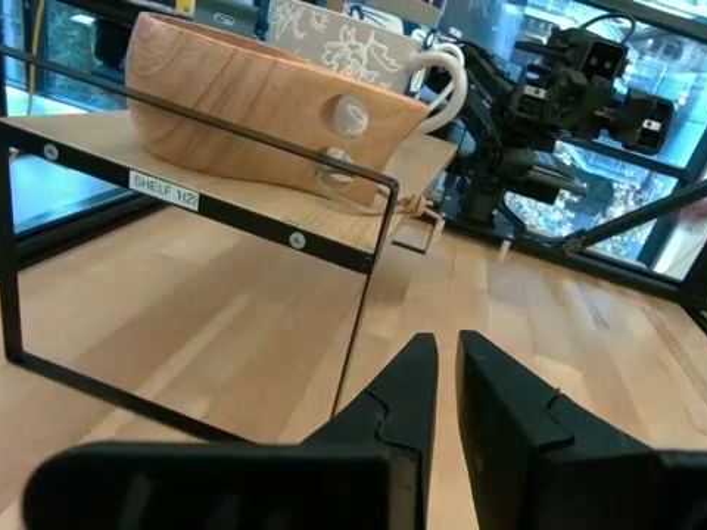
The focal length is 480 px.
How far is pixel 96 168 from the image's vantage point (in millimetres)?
240

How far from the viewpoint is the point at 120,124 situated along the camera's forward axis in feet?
0.946

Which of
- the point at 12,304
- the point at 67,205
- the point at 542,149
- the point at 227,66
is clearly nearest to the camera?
the point at 227,66

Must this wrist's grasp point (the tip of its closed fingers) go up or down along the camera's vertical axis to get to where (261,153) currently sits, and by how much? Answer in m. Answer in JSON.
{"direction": "up", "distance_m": 0.076}

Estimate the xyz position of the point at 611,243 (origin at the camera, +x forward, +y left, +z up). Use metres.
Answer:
(0.780, -0.446, 0.037)

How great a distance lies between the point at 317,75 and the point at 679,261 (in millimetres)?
776

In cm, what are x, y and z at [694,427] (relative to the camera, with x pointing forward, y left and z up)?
(40.5, -31.5, -15.1)

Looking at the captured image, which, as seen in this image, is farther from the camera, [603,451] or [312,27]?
[312,27]

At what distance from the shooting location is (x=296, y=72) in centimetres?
22.7

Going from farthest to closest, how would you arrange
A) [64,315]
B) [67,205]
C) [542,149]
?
1. [542,149]
2. [67,205]
3. [64,315]

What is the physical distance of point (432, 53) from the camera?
0.982 feet

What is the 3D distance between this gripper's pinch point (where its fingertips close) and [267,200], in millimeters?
155

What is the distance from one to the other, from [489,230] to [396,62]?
0.465m

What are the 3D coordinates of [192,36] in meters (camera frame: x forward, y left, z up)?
(0.222, 0.072, 0.103)

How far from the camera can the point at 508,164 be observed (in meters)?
0.680

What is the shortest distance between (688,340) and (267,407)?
557 mm

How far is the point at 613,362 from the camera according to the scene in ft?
1.573

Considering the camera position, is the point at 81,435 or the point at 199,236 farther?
the point at 199,236

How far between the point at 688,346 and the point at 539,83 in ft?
1.279

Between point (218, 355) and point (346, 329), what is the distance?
0.114 meters

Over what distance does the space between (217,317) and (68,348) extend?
10.3 centimetres

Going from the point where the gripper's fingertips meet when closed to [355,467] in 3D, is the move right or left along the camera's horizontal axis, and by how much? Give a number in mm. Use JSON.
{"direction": "left", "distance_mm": 21}

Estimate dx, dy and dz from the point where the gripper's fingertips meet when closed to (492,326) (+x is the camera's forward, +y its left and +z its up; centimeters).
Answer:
(38.4, -12.6, -4.4)

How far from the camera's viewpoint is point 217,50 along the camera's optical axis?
22.3cm

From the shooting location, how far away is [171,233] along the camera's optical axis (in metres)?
0.508

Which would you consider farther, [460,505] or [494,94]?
[494,94]

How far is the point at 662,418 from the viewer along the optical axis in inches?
16.00
